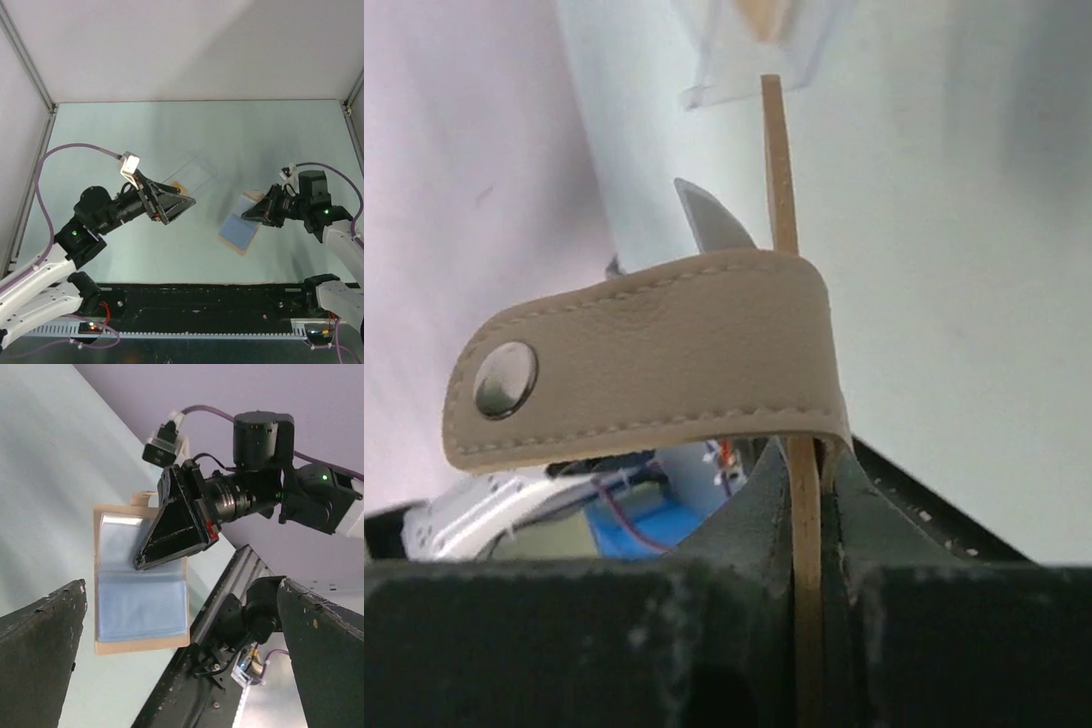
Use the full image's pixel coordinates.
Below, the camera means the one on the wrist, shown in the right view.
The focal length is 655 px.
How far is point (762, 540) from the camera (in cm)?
8.4
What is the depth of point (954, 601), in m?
0.033
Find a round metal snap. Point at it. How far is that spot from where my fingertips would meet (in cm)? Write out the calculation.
Where the fingertips would meet: pixel (811, 442), depth ≈ 14.9 cm
Round metal snap: pixel (504, 380), depth ≈ 10.0 cm
Ahead = object depth - fingertip depth = 10.0 - 14.9 = -4.9 cm
Right of the fingertips ≈ -4.7 cm
Down from the fingertips ≈ -1.5 cm
Total distance = √(ahead² + right² + down²) = √((-4.9)² + (-4.7)² + (-1.5)²) = 7.0 cm
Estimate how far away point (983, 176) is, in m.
0.248
